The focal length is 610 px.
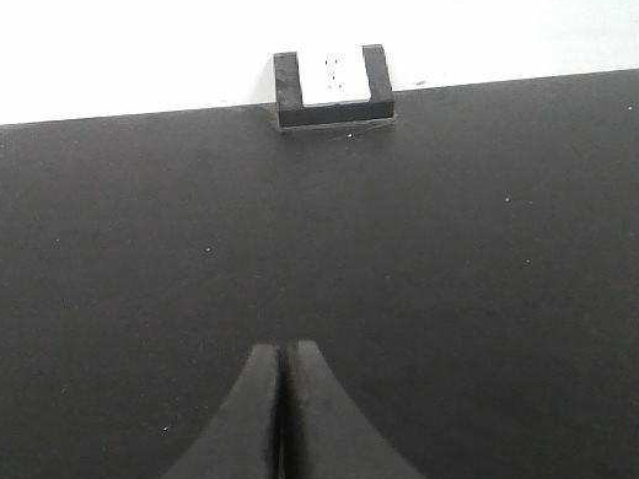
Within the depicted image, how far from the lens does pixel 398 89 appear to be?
33.26 inches

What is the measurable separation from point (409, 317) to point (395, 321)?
0.012 m

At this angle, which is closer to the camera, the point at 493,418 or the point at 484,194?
the point at 493,418

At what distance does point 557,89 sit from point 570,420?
0.559 metres

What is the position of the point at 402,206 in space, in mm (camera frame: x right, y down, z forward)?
(80, -32, 592)

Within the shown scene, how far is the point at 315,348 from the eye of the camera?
111mm

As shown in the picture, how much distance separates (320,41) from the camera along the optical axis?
79.4 centimetres

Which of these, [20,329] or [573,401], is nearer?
[573,401]

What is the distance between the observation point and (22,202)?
62.5 cm

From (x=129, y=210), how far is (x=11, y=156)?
222mm

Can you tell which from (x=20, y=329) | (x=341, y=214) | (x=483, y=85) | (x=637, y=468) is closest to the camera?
(x=637, y=468)

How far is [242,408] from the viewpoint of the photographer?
90 mm

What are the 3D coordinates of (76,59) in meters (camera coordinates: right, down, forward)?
(-0.312, -0.232, 0.763)

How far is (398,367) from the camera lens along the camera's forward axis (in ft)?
1.375

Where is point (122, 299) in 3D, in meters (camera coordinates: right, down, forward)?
(-0.161, 0.049, 0.487)

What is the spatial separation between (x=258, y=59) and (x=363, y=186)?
0.278 m

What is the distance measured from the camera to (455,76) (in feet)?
2.771

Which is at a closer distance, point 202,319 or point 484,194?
point 202,319

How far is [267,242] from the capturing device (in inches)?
21.59

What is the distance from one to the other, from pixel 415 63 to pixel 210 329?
0.526 m

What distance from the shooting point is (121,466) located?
359 millimetres

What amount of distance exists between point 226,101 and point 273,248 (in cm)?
35.6

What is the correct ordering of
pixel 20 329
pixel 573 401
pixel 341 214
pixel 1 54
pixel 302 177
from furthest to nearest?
pixel 1 54, pixel 302 177, pixel 341 214, pixel 20 329, pixel 573 401
